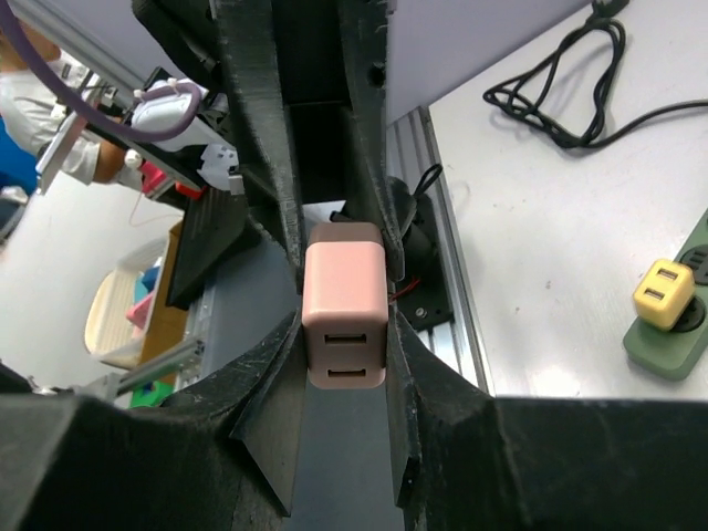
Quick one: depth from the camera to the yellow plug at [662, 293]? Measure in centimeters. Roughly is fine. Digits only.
32

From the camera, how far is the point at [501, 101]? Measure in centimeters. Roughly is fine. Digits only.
61

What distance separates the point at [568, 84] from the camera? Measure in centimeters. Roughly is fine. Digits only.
56

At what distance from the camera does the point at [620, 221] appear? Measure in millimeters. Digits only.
440

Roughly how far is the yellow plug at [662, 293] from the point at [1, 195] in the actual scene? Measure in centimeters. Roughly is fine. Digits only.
281

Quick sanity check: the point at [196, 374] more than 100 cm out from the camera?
No.

